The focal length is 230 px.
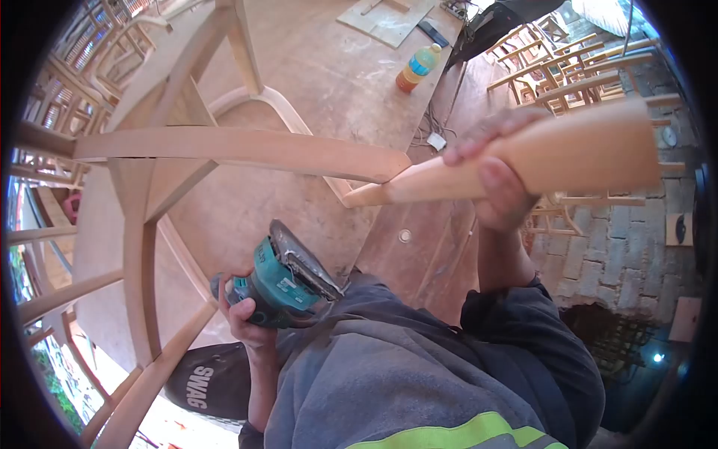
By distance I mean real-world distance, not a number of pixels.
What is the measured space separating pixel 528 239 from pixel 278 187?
239.2 centimetres

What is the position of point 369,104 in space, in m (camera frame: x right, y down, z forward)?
(0.030, -0.397, 0.714)

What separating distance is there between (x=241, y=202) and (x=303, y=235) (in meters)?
0.21

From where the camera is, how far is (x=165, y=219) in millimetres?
517

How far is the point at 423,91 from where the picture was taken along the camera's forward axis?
74.7cm

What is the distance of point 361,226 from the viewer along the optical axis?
0.71 meters

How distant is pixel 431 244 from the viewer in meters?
1.60

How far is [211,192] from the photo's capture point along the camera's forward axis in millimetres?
585

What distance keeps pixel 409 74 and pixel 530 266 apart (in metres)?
0.68

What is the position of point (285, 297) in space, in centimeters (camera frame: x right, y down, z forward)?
(-9.4, 9.6, 27.0)

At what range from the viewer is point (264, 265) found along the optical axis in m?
0.26

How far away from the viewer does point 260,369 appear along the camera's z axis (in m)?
0.27

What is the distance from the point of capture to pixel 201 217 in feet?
1.91

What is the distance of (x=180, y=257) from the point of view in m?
0.53

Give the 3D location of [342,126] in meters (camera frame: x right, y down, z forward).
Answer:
(-0.058, -0.303, 0.695)
